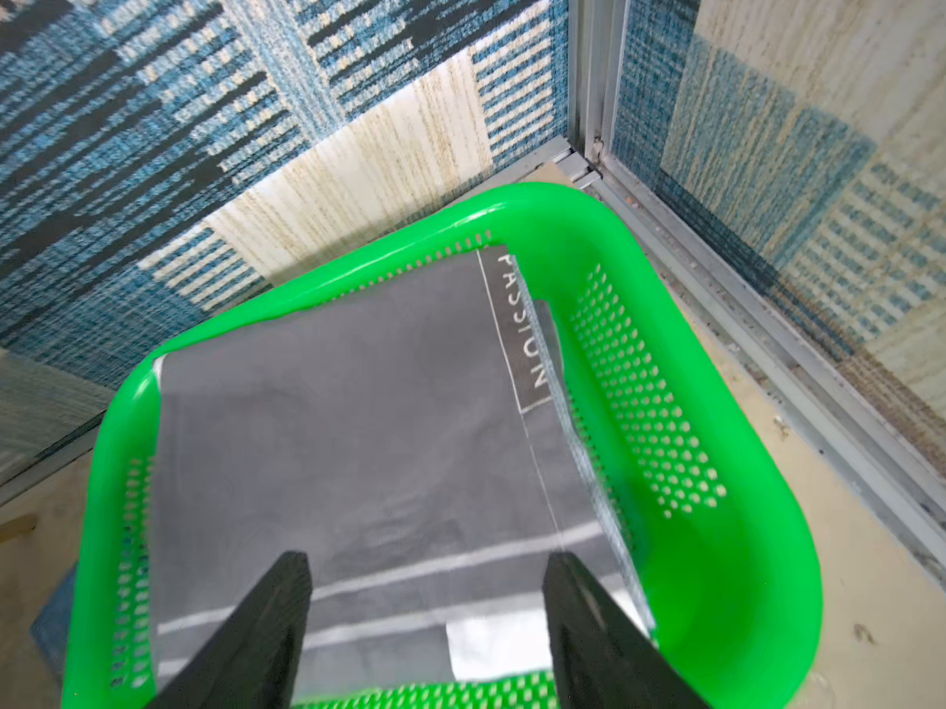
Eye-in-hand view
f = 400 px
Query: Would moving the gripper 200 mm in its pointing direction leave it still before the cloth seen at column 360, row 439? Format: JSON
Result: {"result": false}
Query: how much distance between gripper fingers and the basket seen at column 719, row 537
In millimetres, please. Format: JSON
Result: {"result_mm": 170}
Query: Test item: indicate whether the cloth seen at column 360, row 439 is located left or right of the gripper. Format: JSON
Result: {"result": "left"}
